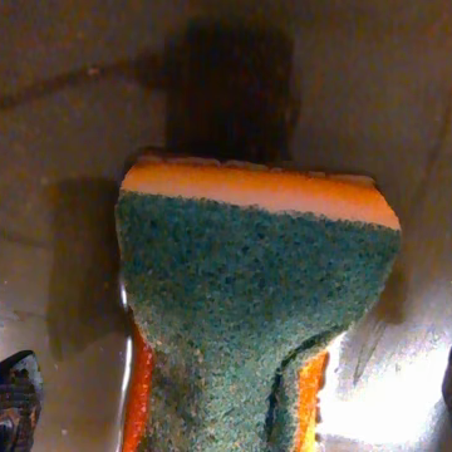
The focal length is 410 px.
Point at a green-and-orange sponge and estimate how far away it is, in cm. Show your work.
Pixel: (258, 289)
Edges: (126, 303), (374, 303)
Apparent size = 374 - 126 = 248 px
Physical size ~ 5.0 cm
Distance from the camera = focal length * physical size / apparent size = 410 * 5.0 / 248 = 8.3 cm
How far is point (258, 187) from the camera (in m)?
0.078
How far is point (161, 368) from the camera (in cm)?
8.8
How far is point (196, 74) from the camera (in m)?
0.088
